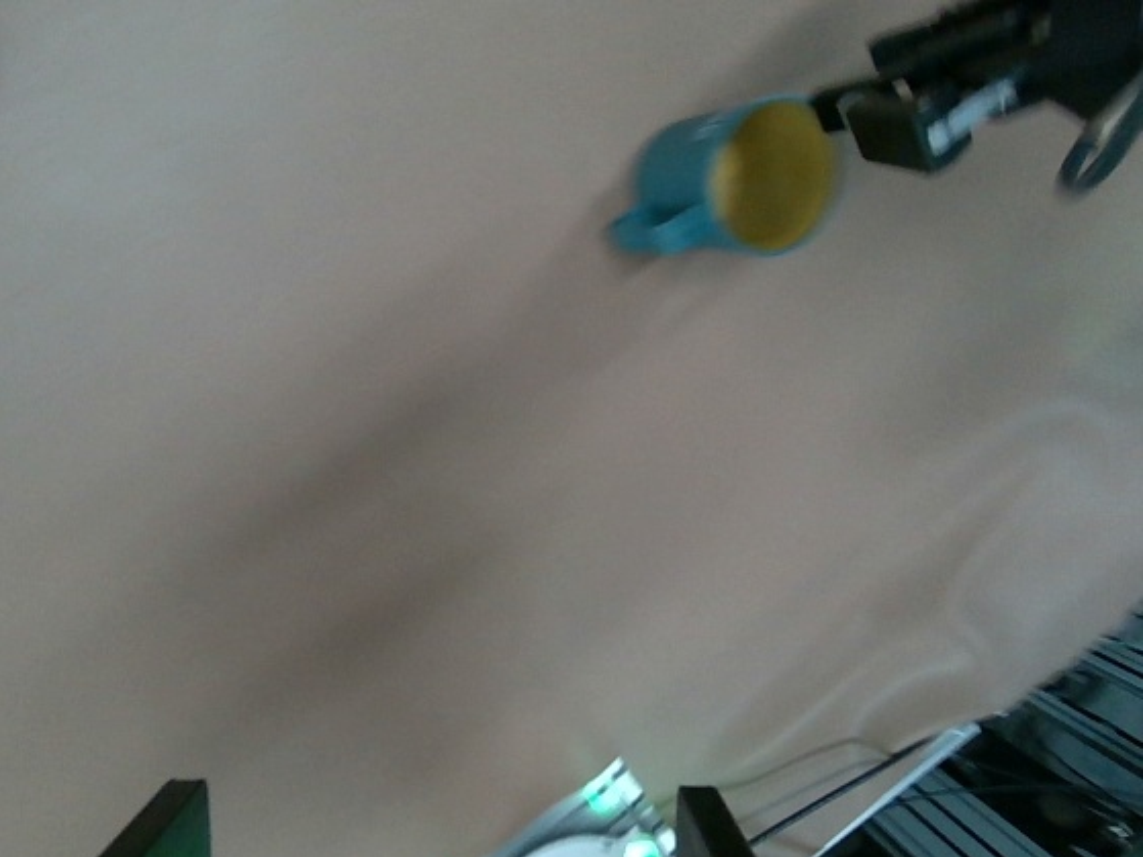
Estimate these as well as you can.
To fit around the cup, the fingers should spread 7.3 centimetres.
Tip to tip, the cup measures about 11.3 centimetres.
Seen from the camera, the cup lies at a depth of 46.5 centimetres.
